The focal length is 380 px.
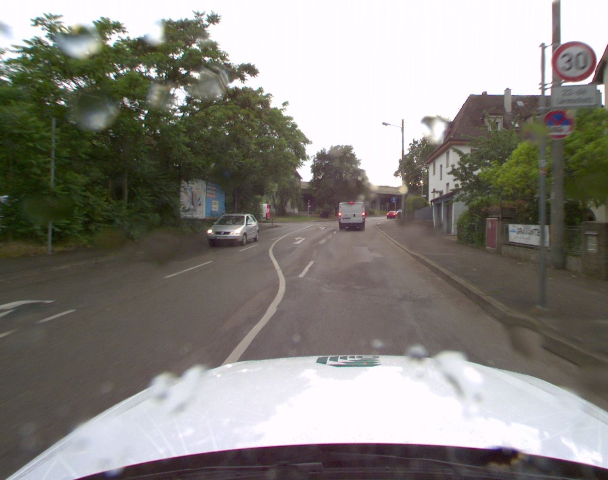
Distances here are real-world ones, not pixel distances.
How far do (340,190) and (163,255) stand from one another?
5821 centimetres

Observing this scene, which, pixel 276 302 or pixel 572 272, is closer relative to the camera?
pixel 276 302

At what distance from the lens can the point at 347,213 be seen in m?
28.9

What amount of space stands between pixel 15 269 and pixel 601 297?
1228 cm

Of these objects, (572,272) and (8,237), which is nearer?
(572,272)

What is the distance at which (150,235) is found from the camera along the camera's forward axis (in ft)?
61.0

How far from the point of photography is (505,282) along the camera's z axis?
699cm

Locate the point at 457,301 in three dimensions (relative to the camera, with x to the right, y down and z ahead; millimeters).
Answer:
(2604, 1014, 6310)

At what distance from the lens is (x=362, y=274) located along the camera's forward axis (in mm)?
9261

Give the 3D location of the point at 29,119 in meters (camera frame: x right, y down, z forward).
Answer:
(-7.80, -3.45, 11.69)

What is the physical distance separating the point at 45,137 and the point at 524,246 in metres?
14.2

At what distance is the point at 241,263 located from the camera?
463 inches

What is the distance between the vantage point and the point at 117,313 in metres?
6.28

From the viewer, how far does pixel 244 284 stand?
8316 mm

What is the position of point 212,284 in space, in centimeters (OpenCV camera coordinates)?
(-189, 91, 850)

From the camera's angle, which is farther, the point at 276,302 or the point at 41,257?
the point at 41,257

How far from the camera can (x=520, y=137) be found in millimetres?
17934

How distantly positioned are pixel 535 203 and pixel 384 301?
8.29 metres

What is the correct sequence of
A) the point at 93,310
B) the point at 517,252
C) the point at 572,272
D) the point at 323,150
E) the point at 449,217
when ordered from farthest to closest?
1. the point at 323,150
2. the point at 449,217
3. the point at 517,252
4. the point at 572,272
5. the point at 93,310

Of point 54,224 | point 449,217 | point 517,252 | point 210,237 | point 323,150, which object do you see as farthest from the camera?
point 323,150

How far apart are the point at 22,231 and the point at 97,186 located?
17.9 feet

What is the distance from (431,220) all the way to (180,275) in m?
25.3

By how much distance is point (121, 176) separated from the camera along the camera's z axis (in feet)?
58.0
